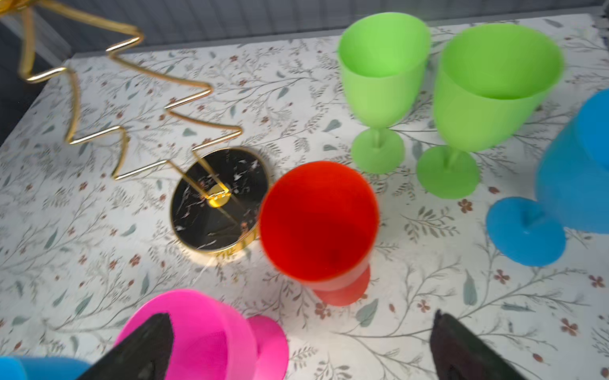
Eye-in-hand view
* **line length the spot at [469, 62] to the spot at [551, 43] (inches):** 2
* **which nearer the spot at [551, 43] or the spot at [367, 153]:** spot at [551, 43]
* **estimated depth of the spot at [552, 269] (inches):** 11
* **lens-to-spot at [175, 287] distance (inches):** 14
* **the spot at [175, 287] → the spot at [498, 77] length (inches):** 17
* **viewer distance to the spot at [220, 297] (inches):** 14
